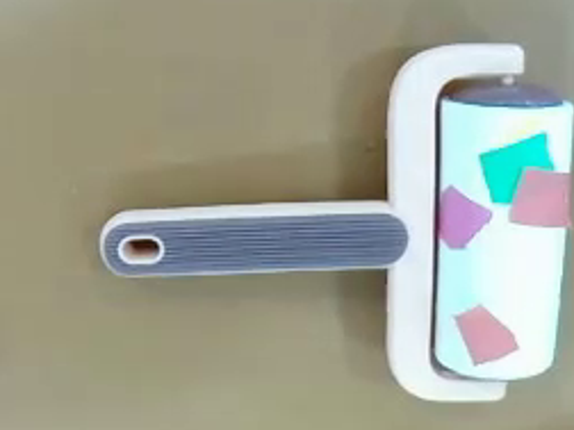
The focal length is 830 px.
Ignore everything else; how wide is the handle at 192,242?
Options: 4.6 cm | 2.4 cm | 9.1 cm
2.4 cm
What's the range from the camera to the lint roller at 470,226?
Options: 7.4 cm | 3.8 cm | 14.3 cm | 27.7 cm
27.7 cm
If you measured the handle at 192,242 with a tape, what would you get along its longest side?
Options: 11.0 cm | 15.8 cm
11.0 cm
